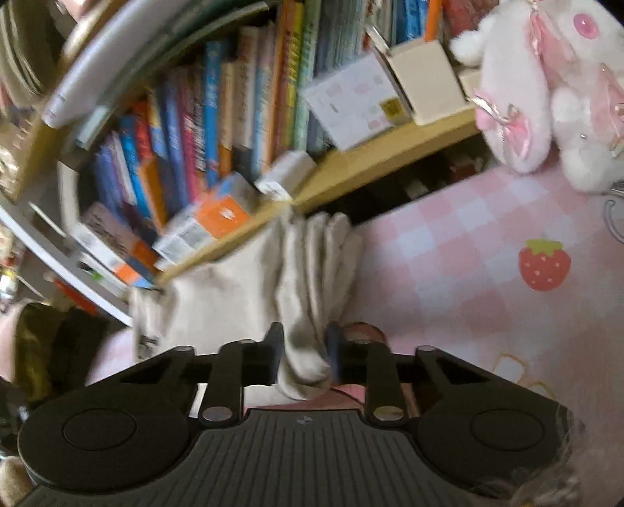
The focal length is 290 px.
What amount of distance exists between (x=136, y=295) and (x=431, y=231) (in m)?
0.314

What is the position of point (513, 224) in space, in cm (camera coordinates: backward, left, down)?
(-17.4, -15.6, -2.6)

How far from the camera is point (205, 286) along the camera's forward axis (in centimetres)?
27.4

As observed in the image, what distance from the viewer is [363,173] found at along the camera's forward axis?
25.5 cm

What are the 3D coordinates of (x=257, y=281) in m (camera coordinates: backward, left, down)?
(-0.220, 0.034, 0.016)

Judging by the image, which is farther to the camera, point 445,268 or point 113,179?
point 113,179

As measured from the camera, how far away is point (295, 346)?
0.567 feet

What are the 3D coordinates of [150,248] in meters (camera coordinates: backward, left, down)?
(-0.408, 0.236, -0.018)

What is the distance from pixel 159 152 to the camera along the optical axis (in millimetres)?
314

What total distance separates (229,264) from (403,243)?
0.162 m

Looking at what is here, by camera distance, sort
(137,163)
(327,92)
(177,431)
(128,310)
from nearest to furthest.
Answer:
(177,431), (327,92), (137,163), (128,310)

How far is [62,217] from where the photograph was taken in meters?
0.343

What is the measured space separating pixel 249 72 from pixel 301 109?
2.71 inches

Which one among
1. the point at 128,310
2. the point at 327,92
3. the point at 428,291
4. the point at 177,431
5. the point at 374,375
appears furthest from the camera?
the point at 128,310

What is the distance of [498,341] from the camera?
137 mm

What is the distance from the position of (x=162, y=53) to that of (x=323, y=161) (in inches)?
7.97

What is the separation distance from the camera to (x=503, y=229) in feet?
0.583

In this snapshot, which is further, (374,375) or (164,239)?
(164,239)

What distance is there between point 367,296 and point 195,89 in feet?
0.871

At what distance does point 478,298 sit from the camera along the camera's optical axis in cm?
16.1

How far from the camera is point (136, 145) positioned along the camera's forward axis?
12.06 inches

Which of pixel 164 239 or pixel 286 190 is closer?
pixel 286 190

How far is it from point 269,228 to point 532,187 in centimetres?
22.8
